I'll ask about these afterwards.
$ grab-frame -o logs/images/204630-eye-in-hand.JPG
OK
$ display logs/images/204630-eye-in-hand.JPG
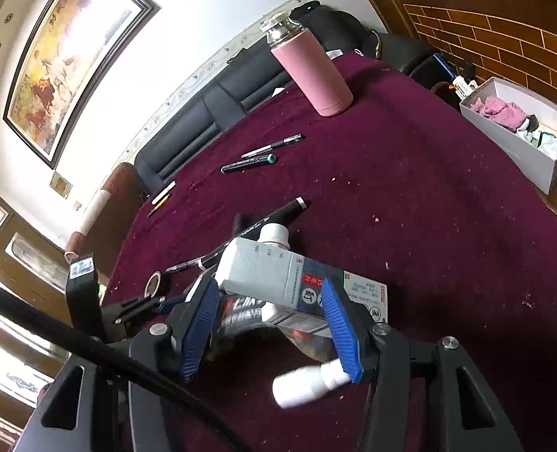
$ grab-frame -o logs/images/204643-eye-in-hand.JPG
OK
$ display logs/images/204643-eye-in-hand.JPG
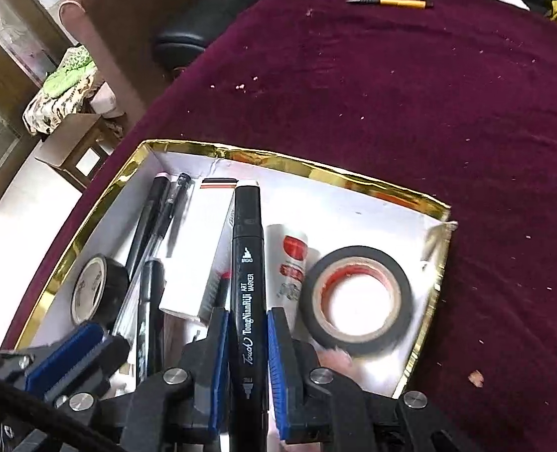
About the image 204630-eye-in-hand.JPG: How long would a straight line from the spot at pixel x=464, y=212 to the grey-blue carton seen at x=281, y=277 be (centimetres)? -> 15.3 cm.
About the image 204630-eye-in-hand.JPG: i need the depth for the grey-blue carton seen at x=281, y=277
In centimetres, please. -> 13.4 cm.
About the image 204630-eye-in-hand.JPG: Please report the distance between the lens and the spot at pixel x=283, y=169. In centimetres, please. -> 35.2 cm.
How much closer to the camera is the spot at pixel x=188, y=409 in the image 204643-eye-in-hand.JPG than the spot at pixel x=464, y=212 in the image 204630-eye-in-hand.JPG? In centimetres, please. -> 8.6 cm.
